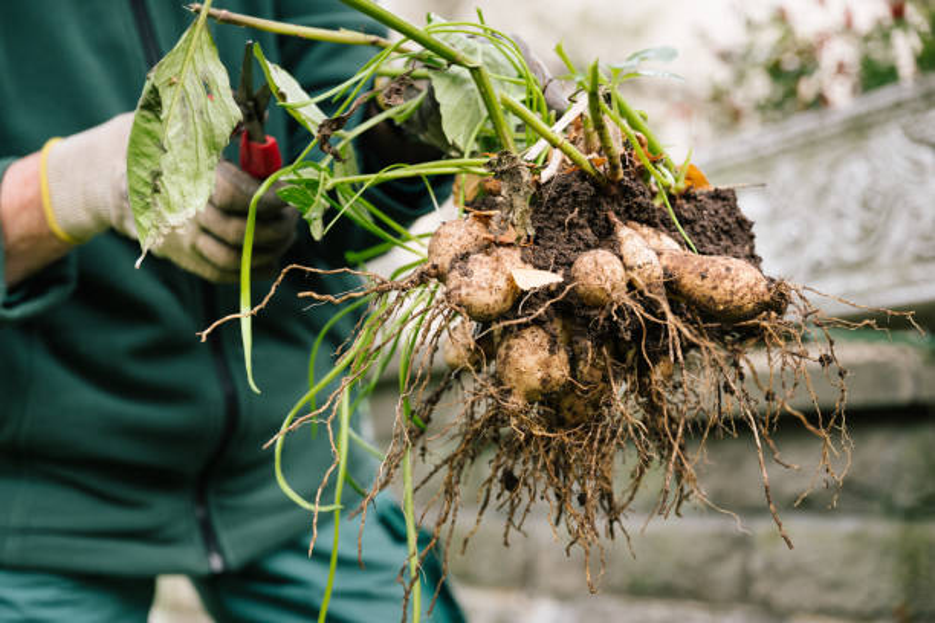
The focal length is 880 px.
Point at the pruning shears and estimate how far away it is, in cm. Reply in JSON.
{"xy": [252, 122], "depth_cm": 59.8}
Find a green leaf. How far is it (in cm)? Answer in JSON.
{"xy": [179, 135], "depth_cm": 50.2}
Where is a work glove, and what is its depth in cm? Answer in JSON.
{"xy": [190, 245], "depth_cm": 65.5}
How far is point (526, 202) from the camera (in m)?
0.532
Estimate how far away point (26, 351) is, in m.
0.699
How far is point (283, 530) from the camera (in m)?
0.799
